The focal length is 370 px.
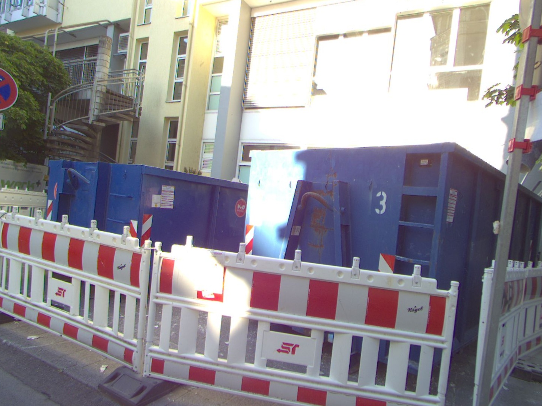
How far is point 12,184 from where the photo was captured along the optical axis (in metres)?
10.9

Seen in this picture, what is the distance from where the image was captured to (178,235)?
5.06m

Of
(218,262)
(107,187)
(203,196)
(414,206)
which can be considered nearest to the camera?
(414,206)

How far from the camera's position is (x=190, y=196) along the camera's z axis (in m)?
5.17

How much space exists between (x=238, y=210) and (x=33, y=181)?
9203 mm

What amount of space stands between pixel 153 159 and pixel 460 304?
11355mm

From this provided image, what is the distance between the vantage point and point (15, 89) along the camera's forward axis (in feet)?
17.8

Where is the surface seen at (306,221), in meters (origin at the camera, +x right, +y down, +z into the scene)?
(0.38, 0.19, 4.00)

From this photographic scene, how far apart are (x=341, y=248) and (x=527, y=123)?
2015mm

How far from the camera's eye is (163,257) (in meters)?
4.90

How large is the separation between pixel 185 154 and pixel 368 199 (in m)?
9.89

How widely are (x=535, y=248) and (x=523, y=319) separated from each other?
11.0 ft

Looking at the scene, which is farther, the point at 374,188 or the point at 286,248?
the point at 286,248

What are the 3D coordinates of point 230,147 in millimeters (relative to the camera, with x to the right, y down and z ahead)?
(-1333, -1717, 11984)

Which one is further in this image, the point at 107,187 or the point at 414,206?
the point at 107,187

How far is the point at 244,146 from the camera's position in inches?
496

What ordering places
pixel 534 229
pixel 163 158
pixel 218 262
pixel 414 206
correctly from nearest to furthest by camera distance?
pixel 414 206 → pixel 218 262 → pixel 534 229 → pixel 163 158

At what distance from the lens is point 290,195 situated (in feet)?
13.7

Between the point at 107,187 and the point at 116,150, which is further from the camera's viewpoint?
the point at 116,150

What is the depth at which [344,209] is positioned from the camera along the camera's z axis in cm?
356

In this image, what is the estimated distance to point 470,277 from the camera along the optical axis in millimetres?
3724

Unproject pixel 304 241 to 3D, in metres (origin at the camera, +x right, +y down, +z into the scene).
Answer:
(0.36, 0.41, 4.01)

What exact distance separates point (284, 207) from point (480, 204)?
6.65 ft
